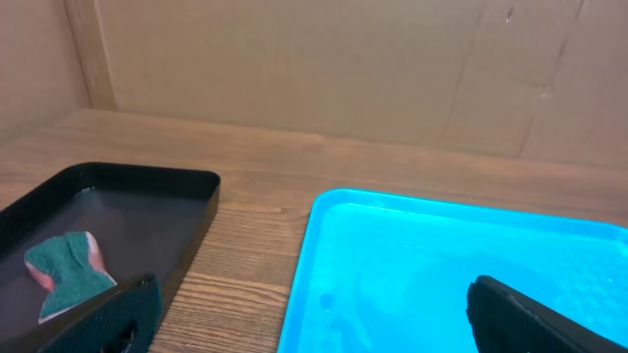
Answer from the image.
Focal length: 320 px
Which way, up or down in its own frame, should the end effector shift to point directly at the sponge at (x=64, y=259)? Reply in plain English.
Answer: In gripper coordinates, pointing straight at the sponge at (x=64, y=259) requires the gripper to move down.
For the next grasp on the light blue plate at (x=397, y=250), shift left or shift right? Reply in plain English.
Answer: In this image, the light blue plate at (x=397, y=250) sits on the gripper's right.
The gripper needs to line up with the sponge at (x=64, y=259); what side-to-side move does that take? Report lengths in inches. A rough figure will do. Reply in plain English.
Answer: I need to move sideways to line up with the sponge at (x=64, y=259), and the move is 8 inches left.
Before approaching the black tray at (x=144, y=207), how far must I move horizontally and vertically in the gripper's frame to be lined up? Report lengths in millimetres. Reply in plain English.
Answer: To center the black tray at (x=144, y=207) on the tool axis, the gripper moves 203 millimetres left and 127 millimetres down.
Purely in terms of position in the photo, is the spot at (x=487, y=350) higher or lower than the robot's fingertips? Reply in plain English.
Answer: The spot at (x=487, y=350) is lower in the photo.
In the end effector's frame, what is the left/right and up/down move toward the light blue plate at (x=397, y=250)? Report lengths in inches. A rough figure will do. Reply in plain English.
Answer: The in-plane displacement from the gripper axis to the light blue plate at (x=397, y=250) amounts to 4 inches right and 6 inches down.
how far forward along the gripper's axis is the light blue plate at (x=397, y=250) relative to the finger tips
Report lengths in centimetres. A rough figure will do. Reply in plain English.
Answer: In the gripper's forward direction, the gap from the tips to the light blue plate at (x=397, y=250) measures 21 centimetres.
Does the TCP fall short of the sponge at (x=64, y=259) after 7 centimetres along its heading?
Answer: yes
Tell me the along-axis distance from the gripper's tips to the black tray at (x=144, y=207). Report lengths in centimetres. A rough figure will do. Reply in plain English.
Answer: Along the tool axis, the black tray at (x=144, y=207) sits beyond the tool tip by 25 centimetres.
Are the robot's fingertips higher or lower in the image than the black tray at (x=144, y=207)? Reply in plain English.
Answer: In the image, the robot's fingertips appear lower than the black tray at (x=144, y=207).
